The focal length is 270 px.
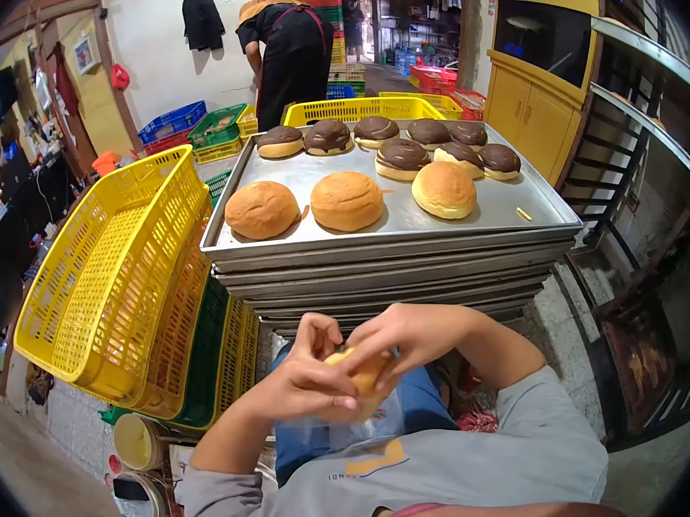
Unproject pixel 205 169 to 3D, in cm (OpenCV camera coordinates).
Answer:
(-117.6, -75.2, 193.5)

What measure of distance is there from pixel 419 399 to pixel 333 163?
0.51 meters

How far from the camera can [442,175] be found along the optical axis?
396mm

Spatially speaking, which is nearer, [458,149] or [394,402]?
[394,402]

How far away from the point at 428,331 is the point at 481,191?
371 mm

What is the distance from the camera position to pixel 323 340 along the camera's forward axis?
25.7 cm

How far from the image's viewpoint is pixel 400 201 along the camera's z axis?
1.482 feet

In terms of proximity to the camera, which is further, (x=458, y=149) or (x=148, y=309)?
(x=458, y=149)

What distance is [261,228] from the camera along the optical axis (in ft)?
1.23

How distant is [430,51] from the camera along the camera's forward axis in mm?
3498

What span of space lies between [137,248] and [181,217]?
181 millimetres

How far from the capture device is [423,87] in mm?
2504

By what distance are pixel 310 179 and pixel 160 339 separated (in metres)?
0.43

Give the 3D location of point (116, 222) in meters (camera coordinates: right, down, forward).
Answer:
(-0.714, -0.109, 0.597)

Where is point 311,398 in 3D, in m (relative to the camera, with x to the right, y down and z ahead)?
(-0.029, 0.127, 0.214)

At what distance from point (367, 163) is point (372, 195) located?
0.18 meters

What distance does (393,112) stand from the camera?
1.05m

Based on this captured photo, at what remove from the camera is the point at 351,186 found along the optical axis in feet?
1.23

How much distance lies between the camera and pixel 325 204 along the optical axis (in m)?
0.38

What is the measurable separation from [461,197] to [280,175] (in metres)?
0.35
